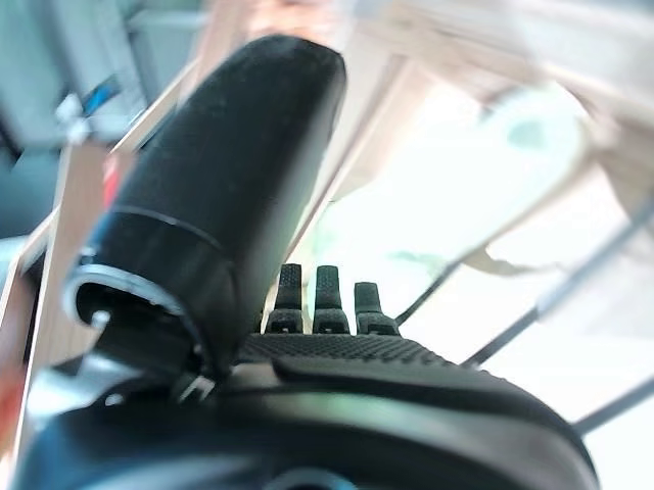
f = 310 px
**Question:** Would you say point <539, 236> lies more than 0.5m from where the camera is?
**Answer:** No

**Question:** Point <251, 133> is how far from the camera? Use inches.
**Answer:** It's 2.7in away.

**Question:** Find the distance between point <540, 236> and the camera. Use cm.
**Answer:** Estimated at 25.6cm.

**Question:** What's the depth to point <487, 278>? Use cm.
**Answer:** Point <487, 278> sits about 28.6cm away.

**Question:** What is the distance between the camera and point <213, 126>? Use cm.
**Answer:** 6.7cm from the camera.

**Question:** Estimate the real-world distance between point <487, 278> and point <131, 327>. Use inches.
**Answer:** 12.1in

